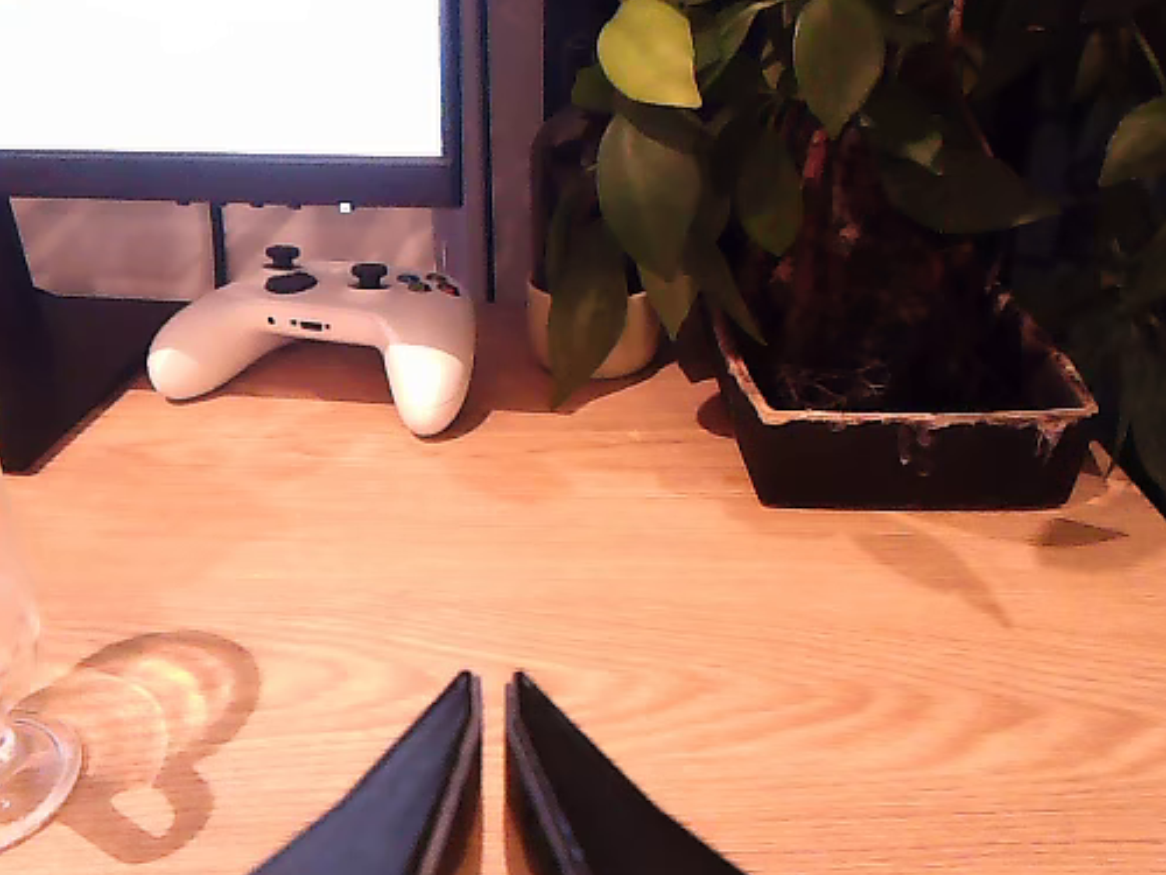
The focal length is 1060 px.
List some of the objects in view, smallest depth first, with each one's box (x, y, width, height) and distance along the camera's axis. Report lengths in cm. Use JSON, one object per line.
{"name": "white game controller", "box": [147, 245, 329, 191], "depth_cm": 48.8}
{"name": "potted green plant", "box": [527, 107, 133, 294], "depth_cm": 49.6}
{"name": "small beige pot", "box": [527, 282, 133, 98], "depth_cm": 52.2}

